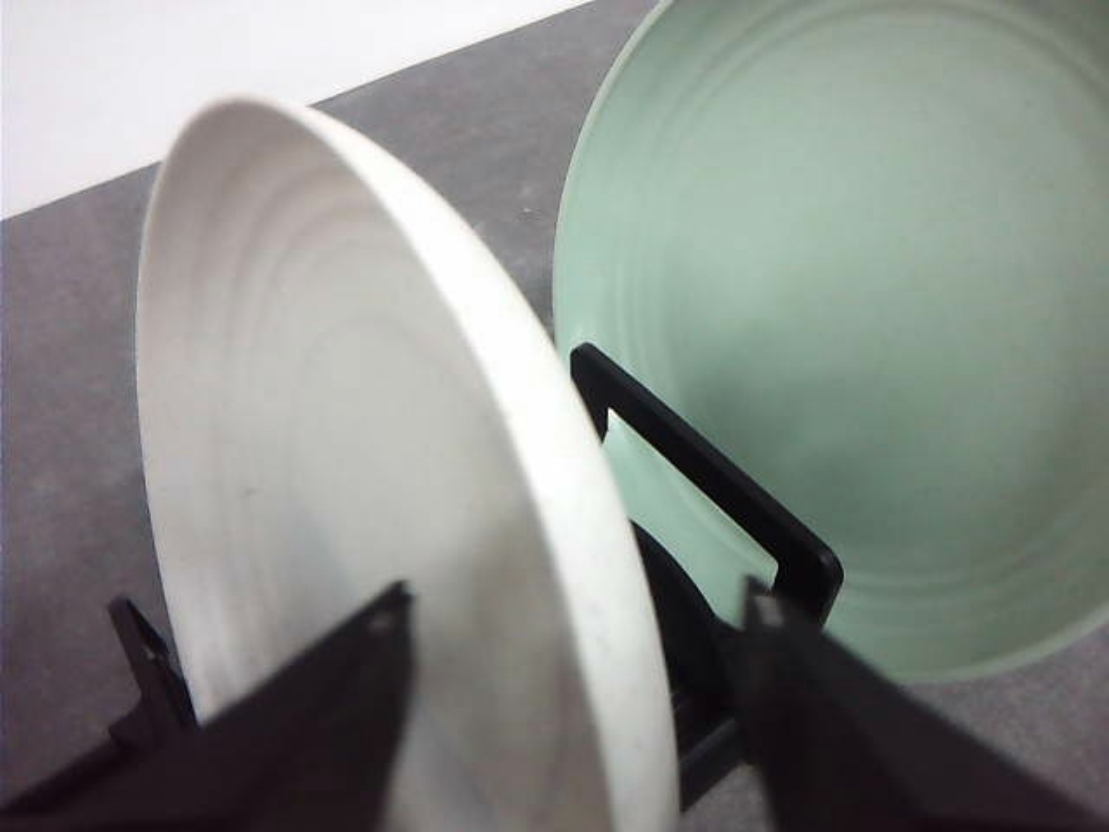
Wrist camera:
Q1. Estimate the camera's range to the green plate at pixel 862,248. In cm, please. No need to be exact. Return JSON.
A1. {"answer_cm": 22}

